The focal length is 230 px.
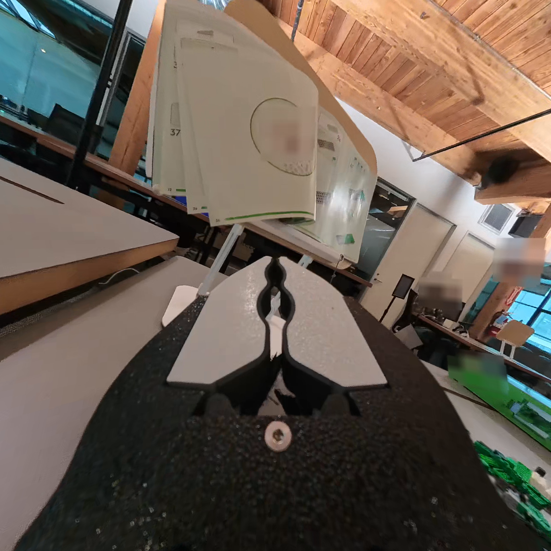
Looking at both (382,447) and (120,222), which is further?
(120,222)

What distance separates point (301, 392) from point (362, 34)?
415.5 centimetres

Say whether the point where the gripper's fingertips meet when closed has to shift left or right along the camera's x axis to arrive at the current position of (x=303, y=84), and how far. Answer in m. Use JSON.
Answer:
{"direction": "right", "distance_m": 0.033}

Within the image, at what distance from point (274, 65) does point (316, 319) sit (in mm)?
300

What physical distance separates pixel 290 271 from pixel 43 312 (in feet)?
0.79

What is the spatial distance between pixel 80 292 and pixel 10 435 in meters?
0.17

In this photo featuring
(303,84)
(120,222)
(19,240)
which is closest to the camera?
(19,240)

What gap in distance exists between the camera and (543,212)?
4041mm

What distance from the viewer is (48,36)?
131.70 inches

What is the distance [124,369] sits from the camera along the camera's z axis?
67 mm

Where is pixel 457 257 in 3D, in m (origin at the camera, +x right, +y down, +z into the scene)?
(3.428, -0.333, 4.365)

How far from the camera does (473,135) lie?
3.50 m

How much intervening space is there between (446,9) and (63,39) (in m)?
4.95

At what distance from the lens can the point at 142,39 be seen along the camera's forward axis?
3.18 meters

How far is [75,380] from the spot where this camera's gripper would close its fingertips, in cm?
16.8

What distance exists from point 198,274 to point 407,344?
114.41 inches

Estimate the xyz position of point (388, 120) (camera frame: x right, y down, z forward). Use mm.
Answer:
(1740, -2387, 3571)

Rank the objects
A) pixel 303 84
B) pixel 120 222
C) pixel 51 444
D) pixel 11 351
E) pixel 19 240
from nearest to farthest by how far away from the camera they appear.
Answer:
pixel 51 444 → pixel 11 351 → pixel 19 240 → pixel 303 84 → pixel 120 222

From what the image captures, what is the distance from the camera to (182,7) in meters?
0.22

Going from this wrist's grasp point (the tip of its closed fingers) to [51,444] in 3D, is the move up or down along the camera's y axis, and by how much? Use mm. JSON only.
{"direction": "down", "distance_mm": 101}

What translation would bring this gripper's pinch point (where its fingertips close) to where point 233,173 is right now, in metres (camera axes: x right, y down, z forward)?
(-0.042, -0.093, 0.086)

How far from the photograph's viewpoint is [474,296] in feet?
15.14

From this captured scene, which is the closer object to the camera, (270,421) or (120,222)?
(270,421)

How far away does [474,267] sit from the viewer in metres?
4.46

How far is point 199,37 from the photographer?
8.79 inches

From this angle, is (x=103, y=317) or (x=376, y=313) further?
(x=376, y=313)

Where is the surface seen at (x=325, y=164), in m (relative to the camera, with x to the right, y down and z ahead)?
(0.073, -0.162, 0.337)
